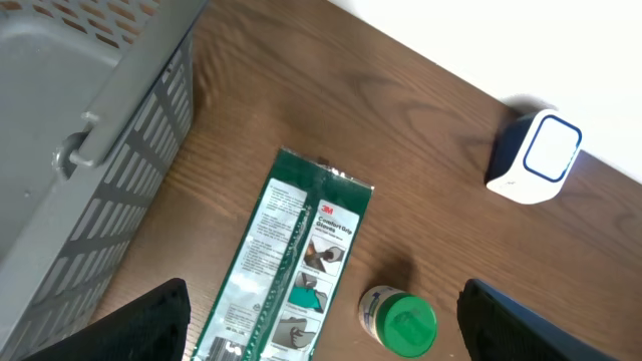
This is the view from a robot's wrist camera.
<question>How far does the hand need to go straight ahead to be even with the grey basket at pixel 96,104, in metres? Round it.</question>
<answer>Approximately 0.07 metres.</answer>
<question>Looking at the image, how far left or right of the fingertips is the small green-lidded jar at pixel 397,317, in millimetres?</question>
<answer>Right 82 millimetres.</answer>
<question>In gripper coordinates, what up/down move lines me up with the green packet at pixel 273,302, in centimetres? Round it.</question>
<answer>Down 23 centimetres.</answer>
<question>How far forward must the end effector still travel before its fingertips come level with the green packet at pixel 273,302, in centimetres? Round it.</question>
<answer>Approximately 22 centimetres.</answer>
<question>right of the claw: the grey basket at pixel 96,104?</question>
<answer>Nope.</answer>
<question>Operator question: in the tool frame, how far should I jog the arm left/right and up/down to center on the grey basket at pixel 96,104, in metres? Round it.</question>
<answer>Left 0.10 metres and up 0.04 metres.</answer>
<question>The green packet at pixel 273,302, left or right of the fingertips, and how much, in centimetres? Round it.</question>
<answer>Left 6 centimetres.</answer>
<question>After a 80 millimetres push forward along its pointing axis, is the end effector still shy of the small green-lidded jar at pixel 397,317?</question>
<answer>Yep.</answer>
